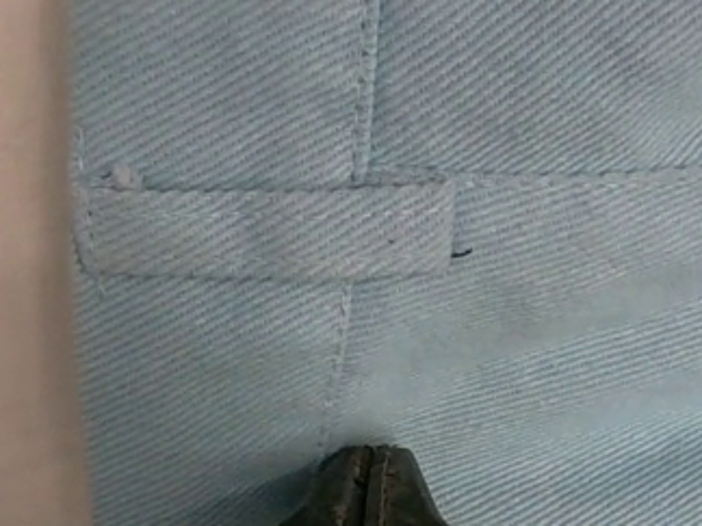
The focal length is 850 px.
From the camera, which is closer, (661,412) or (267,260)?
(267,260)

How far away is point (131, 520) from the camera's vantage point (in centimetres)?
14.2

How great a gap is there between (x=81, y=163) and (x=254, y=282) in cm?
2.9

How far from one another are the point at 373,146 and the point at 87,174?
4.0 centimetres

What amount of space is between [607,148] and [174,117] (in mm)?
63

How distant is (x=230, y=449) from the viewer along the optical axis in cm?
13.8

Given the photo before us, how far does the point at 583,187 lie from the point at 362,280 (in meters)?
0.036

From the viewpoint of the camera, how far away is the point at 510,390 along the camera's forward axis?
0.476ft

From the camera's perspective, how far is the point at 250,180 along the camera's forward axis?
0.124 meters

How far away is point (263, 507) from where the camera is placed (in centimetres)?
14.4

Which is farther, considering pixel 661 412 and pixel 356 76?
pixel 661 412

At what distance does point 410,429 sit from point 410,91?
2.23 inches

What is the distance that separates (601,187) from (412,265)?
0.031 metres

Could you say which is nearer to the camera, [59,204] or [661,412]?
[59,204]

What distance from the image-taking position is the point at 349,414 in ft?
0.457

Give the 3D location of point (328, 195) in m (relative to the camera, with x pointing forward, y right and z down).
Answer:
(0.125, -0.003, -0.009)

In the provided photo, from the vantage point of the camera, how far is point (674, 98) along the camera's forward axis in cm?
12.7

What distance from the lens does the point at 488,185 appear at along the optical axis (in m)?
0.126

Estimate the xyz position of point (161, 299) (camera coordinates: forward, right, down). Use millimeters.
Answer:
(127, -28, 6)

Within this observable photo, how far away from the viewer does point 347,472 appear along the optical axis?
124mm

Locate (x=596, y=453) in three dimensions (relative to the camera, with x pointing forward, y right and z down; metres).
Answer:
(0.152, 0.046, 0.035)
